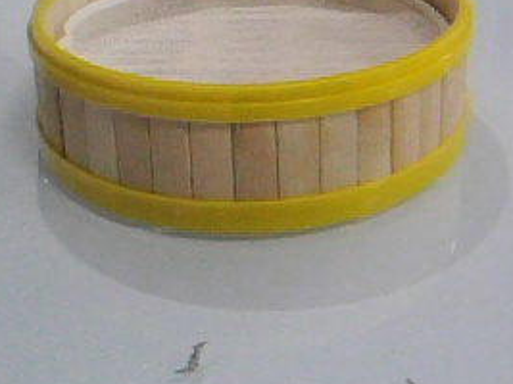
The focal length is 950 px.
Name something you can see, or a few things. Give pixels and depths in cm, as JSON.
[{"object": "white steamer liner cloth", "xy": [218, 27], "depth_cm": 54.3}]
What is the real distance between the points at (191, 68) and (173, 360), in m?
0.184
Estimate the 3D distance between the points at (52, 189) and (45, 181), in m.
0.008
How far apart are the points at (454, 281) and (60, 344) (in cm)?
15.4
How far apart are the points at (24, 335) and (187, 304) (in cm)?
6.1
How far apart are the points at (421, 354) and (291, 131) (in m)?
0.102
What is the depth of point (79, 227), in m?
0.415
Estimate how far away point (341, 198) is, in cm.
40.2
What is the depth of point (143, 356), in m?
0.341
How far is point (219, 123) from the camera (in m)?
0.383
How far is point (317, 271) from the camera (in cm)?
38.6
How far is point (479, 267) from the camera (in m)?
0.386
